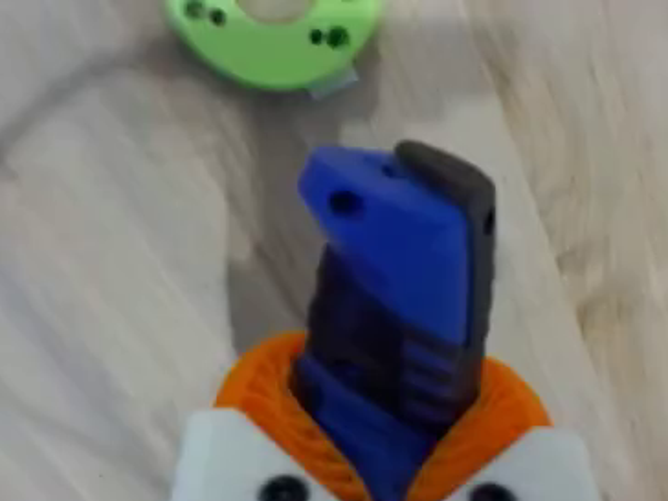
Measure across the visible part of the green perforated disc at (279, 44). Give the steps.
Physical size ≈ 7.0 cm
Edge pixels: (189, 44), (364, 44)
Apparent size = 364 - 189 = 175 px
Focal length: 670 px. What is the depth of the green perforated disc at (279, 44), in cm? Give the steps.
Distance = focal length × physical size / apparent size = 670 × 7.0 / 175 = 26.8 cm
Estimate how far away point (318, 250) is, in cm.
33.1
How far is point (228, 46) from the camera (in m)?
0.27
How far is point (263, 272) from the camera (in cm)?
33.0
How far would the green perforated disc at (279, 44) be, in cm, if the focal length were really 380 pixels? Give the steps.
Distance = focal length × physical size / apparent size = 380 × 7.0 / 175 = 15.2 cm
